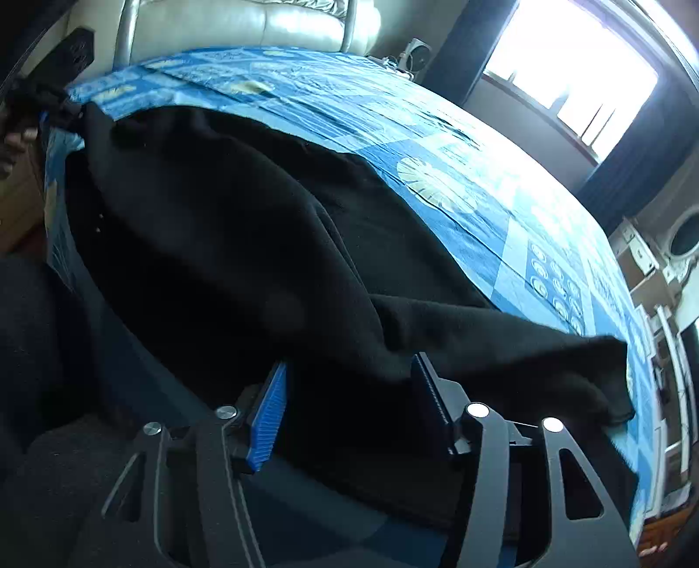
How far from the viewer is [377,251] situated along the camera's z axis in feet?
0.637

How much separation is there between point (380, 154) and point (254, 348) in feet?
0.946

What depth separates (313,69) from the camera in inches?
22.49

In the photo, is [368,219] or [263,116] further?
[263,116]

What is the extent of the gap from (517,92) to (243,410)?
10.944 feet

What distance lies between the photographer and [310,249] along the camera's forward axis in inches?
4.80

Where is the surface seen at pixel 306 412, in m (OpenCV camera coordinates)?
(-0.022, 0.056, 0.116)

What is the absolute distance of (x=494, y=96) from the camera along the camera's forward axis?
2005 mm

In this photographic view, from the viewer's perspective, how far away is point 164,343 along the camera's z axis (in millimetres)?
110

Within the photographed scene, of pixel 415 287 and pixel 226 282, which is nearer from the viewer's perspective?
pixel 226 282

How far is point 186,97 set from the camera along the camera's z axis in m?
0.273

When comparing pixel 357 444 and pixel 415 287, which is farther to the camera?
pixel 415 287

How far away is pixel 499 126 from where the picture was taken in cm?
218.3

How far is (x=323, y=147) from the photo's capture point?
0.236 metres

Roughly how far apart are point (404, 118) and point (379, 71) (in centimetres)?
81.2

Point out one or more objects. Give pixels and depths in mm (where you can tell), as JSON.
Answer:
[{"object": "pants", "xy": [218, 218], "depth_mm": 129}, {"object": "padded headboard", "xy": [245, 22]}, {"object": "bright window", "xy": [568, 74]}]

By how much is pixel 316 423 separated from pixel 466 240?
0.233 m

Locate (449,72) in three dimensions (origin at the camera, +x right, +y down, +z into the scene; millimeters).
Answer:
(1020, -2346, 1972)
